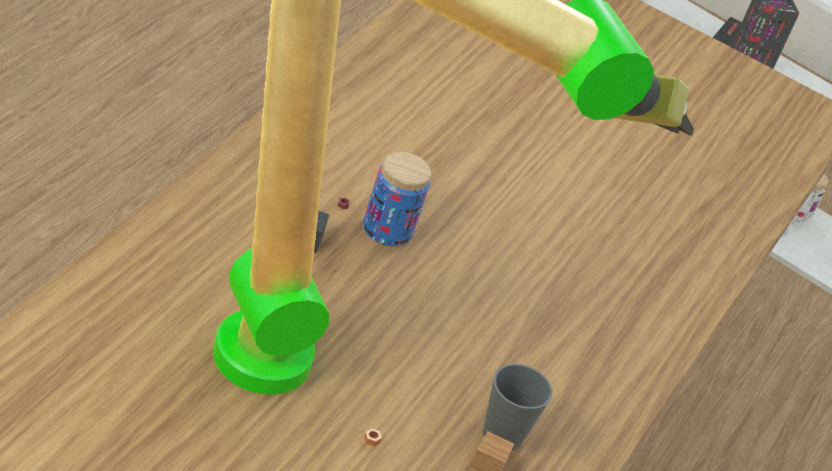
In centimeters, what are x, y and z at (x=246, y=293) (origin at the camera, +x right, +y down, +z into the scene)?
(-21.4, 7.4, 235.0)

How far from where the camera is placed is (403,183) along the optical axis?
2.61 metres

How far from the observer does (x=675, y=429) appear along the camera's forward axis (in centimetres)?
367.1

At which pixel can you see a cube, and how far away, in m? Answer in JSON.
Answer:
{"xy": [492, 453], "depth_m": 2.376}

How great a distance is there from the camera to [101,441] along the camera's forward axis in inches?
89.69

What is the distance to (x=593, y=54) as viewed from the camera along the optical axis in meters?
2.12

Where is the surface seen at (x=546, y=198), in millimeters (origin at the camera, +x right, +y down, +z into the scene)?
(202, -57, 2867)

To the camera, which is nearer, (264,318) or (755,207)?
(264,318)

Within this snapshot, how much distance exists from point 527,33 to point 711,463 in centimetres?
173.2

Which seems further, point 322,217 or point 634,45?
point 322,217

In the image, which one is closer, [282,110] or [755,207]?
[282,110]

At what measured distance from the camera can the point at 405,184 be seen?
8.563 feet

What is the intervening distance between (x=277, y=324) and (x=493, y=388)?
0.29 m

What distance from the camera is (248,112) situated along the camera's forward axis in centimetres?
408.2

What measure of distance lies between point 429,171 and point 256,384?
0.44 m

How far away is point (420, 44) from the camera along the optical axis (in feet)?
10.15

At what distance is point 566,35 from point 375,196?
0.61 m

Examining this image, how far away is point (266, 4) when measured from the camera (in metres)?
4.41
